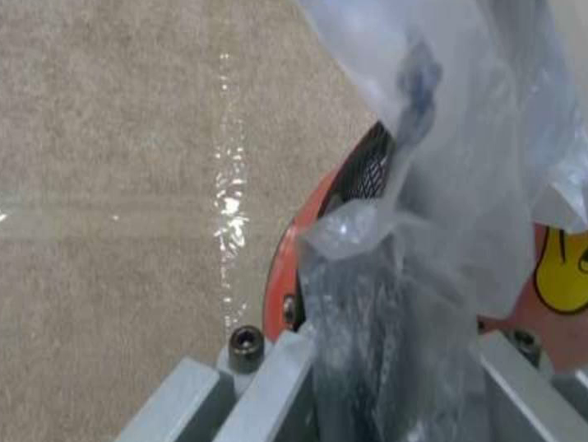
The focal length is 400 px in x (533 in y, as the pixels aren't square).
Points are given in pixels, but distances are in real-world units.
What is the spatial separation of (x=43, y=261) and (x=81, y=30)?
0.245 m

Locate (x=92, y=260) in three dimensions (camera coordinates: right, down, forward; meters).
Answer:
(-0.214, 0.032, 0.440)

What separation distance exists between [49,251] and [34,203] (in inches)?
1.82

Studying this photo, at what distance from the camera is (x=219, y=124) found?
55.3cm

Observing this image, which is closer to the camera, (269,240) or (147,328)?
(147,328)

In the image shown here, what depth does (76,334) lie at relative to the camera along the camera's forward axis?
41.0 cm

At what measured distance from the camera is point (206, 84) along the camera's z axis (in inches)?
22.44

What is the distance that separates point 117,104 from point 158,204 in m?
0.117

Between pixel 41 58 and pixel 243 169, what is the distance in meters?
0.262

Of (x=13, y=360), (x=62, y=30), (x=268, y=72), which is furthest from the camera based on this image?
(x=268, y=72)

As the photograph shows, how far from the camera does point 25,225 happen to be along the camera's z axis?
0.433 m

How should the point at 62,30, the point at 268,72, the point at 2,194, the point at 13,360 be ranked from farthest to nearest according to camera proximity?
the point at 268,72 > the point at 62,30 > the point at 2,194 > the point at 13,360

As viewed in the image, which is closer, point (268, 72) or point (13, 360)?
point (13, 360)

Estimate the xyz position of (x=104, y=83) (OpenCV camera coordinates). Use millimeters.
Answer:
(-238, -130, 522)

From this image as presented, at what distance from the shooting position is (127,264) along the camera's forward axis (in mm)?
449

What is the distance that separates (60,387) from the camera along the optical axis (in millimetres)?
390

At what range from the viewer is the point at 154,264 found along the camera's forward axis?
458mm

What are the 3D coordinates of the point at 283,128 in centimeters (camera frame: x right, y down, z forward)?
(-1.5, -10.0, 58.8)

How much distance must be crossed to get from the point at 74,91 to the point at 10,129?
7.6cm

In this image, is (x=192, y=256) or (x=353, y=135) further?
(x=353, y=135)

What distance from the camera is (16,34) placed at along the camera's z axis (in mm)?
508

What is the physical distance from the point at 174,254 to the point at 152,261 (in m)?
0.024

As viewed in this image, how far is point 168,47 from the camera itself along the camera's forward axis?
573 mm
